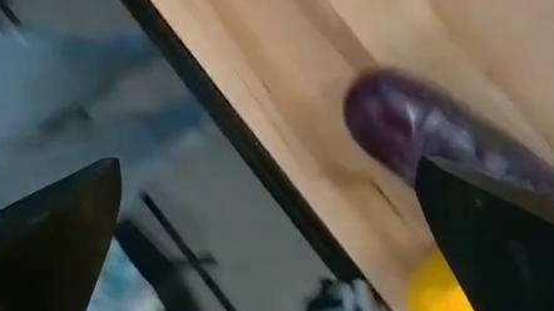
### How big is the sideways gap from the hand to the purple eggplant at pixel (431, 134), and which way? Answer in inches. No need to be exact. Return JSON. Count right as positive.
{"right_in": 3}

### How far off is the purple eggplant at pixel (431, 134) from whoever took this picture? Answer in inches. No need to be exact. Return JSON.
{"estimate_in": 7}

